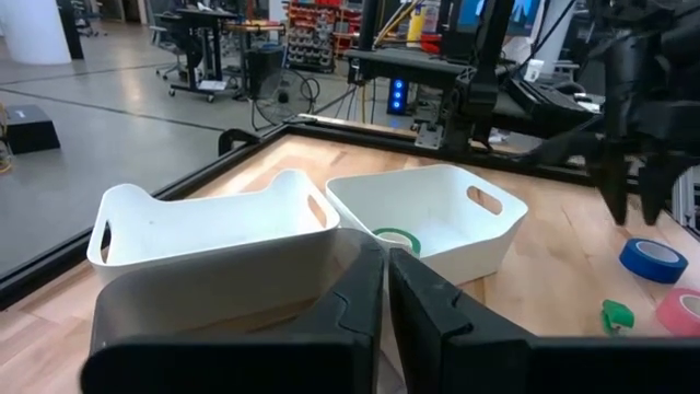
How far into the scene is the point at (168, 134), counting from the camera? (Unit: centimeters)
272.3cm.
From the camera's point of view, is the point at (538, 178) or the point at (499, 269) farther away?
The point at (538, 178).
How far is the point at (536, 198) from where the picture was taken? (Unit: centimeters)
61.7cm.
